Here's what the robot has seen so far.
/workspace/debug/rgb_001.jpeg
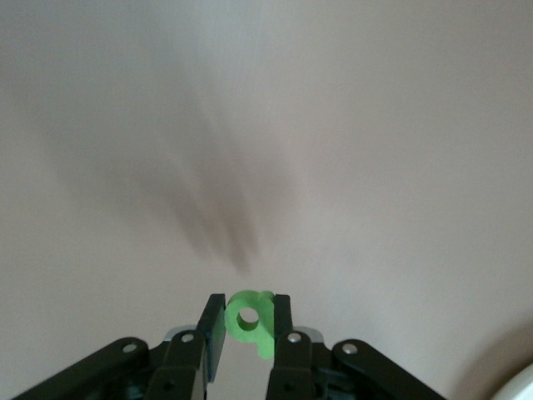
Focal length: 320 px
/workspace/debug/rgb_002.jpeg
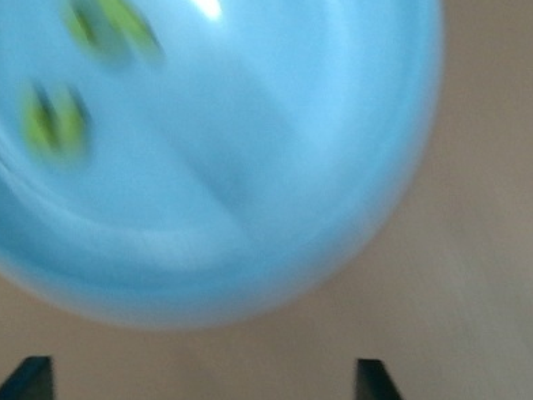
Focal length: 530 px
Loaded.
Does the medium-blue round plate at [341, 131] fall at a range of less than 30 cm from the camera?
yes
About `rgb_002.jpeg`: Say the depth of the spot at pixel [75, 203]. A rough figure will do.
21 cm
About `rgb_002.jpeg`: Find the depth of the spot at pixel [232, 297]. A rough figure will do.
23 cm
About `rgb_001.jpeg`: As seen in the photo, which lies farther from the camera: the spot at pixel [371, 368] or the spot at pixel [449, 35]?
the spot at pixel [449, 35]
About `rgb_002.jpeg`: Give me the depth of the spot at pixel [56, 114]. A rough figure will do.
20 cm
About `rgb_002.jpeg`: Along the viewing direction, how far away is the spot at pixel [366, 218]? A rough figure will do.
22 cm
